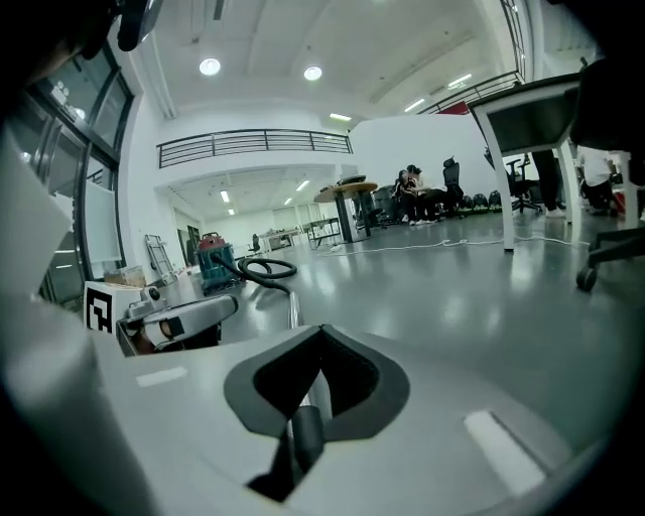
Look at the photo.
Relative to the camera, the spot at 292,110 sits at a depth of 165.7 inches.
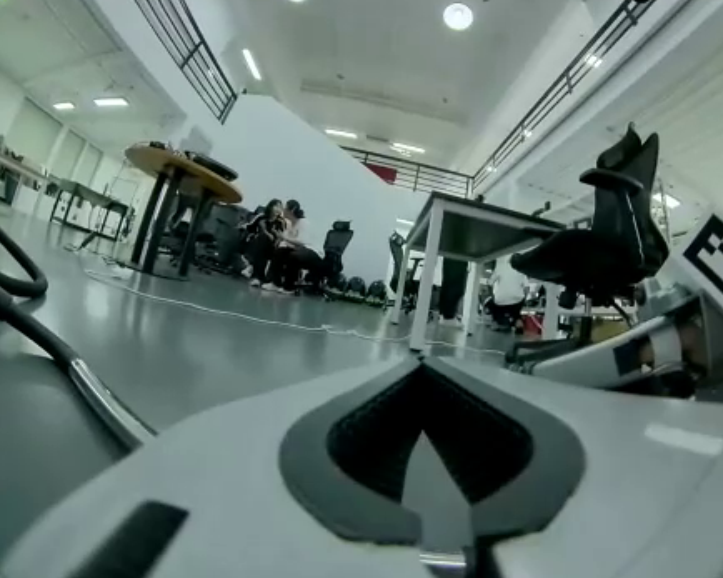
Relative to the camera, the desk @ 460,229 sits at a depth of 53.3 inches.
